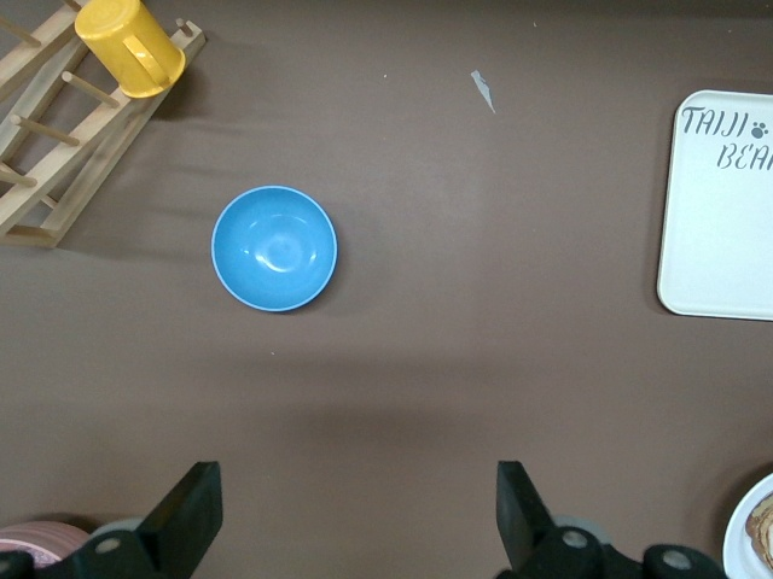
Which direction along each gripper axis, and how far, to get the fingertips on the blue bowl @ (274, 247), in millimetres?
left: 124, up: 83, forward: 384
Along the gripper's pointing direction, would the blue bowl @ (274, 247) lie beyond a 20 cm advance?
yes
